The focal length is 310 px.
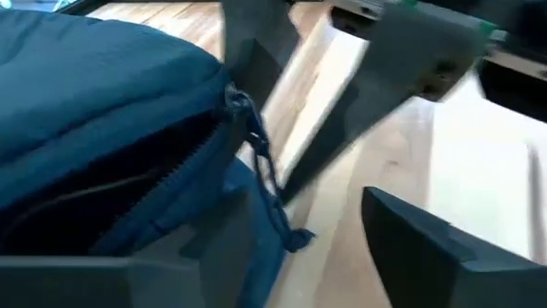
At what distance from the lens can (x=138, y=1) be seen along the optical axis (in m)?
0.509

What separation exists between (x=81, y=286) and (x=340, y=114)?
0.085 metres

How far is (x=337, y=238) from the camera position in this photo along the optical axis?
0.172m

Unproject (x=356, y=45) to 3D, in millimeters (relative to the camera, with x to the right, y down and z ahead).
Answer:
(89, -116, 326)

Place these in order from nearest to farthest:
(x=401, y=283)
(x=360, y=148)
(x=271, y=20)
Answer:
(x=401, y=283) < (x=271, y=20) < (x=360, y=148)

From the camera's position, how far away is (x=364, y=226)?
104 millimetres

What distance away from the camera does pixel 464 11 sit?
9.2cm

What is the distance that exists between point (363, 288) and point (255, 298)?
5.3 cm

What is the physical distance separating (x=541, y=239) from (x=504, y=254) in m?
0.134

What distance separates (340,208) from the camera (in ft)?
0.609

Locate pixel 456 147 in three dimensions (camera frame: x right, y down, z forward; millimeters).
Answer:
(126, -5, 210)

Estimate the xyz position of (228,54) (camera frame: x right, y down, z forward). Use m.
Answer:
(-0.017, -0.037, 0.114)

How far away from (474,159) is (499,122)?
47 mm

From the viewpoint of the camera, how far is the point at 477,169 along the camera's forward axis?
195mm

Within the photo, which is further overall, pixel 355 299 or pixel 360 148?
pixel 360 148

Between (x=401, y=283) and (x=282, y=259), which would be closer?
(x=401, y=283)

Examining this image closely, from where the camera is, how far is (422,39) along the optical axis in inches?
3.35

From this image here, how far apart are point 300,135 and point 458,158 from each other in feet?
0.355

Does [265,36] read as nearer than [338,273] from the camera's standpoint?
Yes

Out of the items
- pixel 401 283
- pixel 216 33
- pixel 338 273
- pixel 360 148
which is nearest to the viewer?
pixel 401 283

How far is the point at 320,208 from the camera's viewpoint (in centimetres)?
18.6

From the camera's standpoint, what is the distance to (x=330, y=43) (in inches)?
13.26

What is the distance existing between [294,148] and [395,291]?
0.148m
